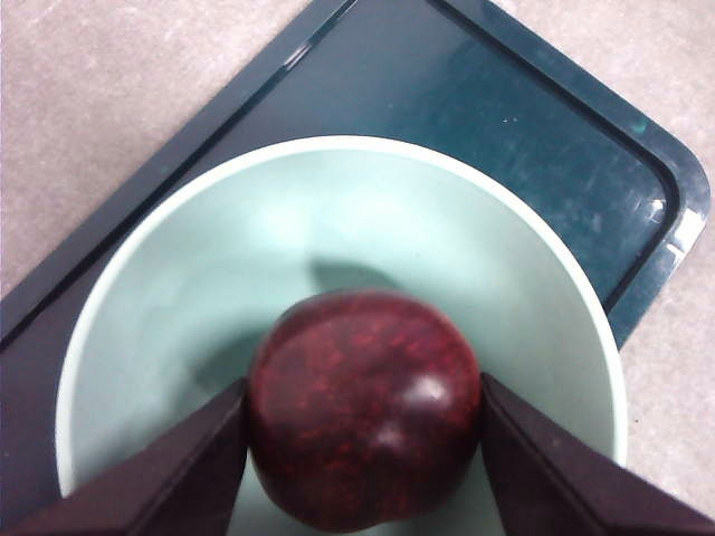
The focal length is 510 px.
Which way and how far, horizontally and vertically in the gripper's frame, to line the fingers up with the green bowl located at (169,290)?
5.1 cm left; 2.1 cm up.
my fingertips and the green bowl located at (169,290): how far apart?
About 5.6 cm.
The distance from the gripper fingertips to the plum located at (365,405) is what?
About 2.3 cm.
